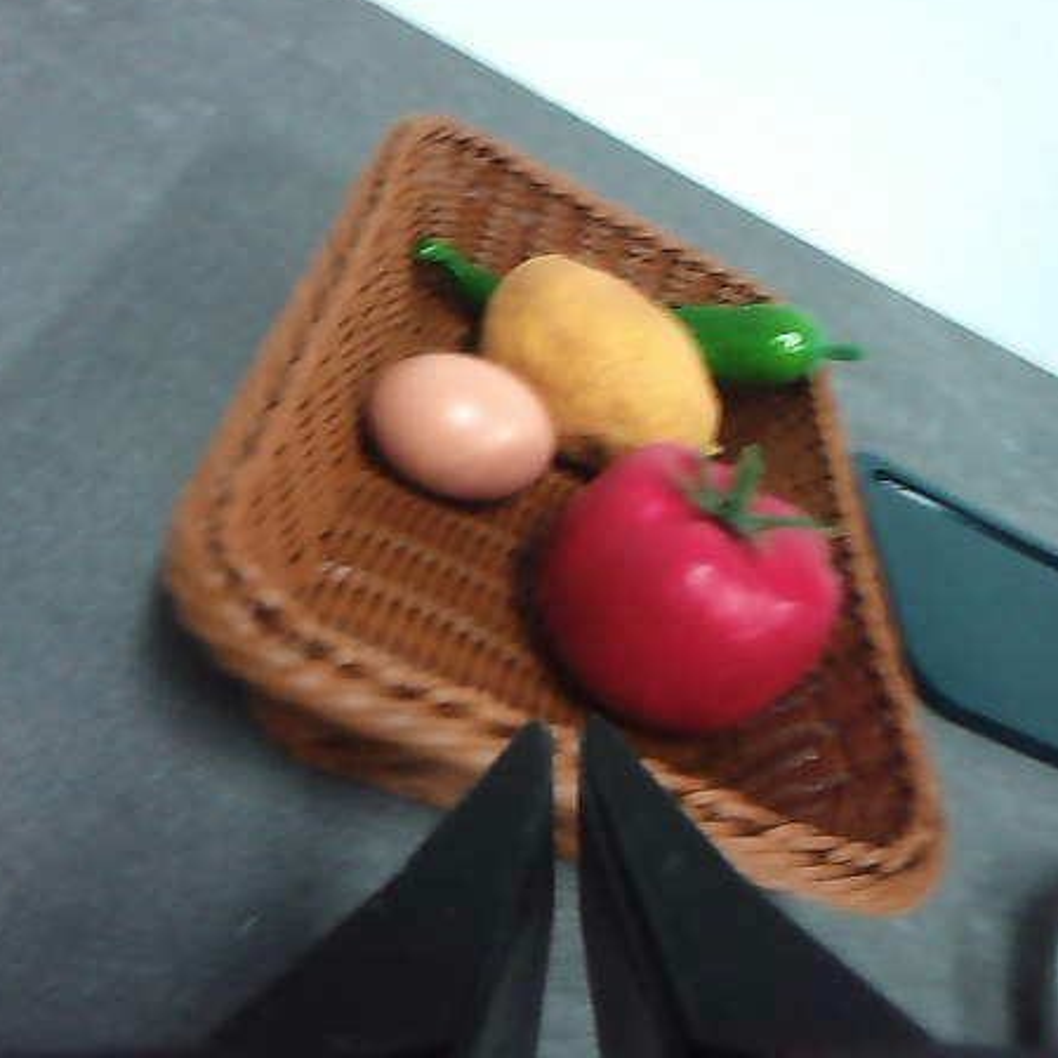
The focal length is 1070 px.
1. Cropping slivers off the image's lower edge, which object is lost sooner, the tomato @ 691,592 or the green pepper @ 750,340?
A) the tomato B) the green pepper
A
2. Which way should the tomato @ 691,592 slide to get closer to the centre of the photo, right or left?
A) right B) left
B
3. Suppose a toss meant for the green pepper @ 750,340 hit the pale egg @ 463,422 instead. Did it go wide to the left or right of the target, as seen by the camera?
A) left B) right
A
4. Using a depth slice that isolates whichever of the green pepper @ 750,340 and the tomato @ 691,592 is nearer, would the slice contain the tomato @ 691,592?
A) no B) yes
B
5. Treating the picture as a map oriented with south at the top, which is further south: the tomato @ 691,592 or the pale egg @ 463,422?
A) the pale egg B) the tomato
A
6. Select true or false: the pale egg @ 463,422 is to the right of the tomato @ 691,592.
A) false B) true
A
